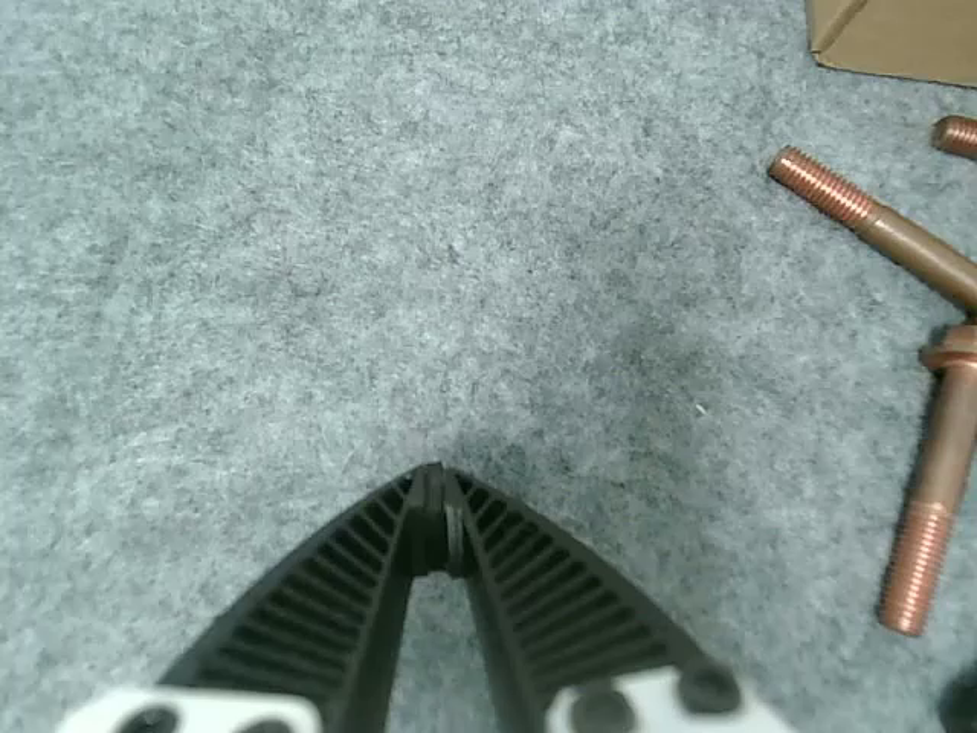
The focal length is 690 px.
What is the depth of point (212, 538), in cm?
14.2
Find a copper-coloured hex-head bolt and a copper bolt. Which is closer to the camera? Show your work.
Copper-coloured hex-head bolt: at (944, 461), depth: about 16.1 cm
Copper bolt: at (954, 133), depth: about 18.8 cm
Compare the depths: 16.1 < 18.8
Closer: copper-coloured hex-head bolt
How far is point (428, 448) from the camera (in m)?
0.153
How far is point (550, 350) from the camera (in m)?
0.163
